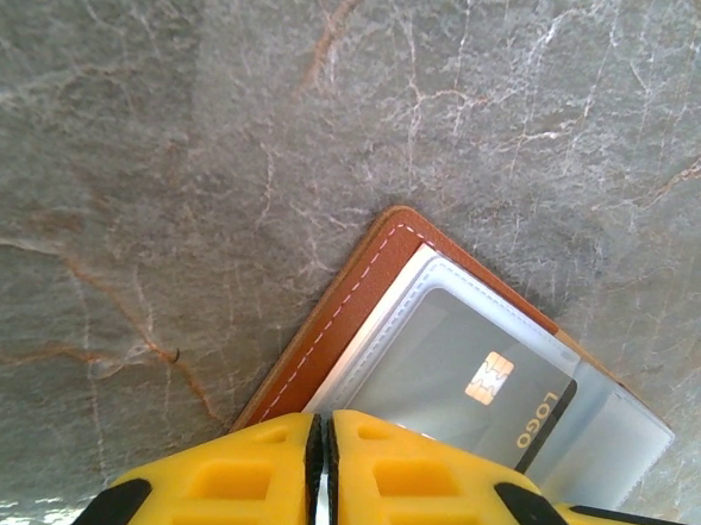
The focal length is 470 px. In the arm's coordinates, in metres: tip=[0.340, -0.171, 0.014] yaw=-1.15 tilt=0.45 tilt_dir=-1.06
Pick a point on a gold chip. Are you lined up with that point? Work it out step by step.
Gold chip: pixel (487, 377)
Spot straight below the gripper: (310, 417)
Offset right in the image ≈ 0.038 m
Offset up in the image ≈ 0.004 m
Image right, in the arm's axes = (cos(yaw), sin(yaw)) = (cos(-1.15), sin(-1.15)) = (0.408, -0.913)
Image up, in the arm's axes = (-sin(yaw), cos(yaw)) = (0.913, 0.408)
Move = offset right × image right + offset up × image up = 0.038 × (0.408, -0.913) + 0.004 × (0.913, 0.408) = (0.019, -0.033) m
New position = tip + move = (0.340, -0.171) + (0.019, -0.033) = (0.359, -0.204) m
Distance to move = √(0.019² + (-0.033)²) = 0.038 m
Lined up (within 0.02 m)? 0.038 ≥ 0.02, so no
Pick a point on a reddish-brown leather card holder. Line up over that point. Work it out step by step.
Reddish-brown leather card holder: pixel (344, 317)
Spot straight below the gripper: (310, 417)
Offset right in the image ≈ 0.006 m
Offset up in the image ≈ 0.025 m
Image right, in the arm's axes = (cos(yaw), sin(yaw)) = (cos(-1.15), sin(-1.15)) = (0.408, -0.913)
Image up, in the arm's axes = (-sin(yaw), cos(yaw)) = (0.913, 0.408)
Move = offset right × image right + offset up × image up = 0.006 × (0.408, -0.913) + 0.025 × (0.913, 0.408) = (0.025, 0.005) m
New position = tip + move = (0.340, -0.171) + (0.025, 0.005) = (0.365, -0.166) m
Distance to move = √(0.025² + 0.005²) = 0.025 m
Lined up to begin with (within 0.02 m)? 0.025 ≥ 0.02, so no
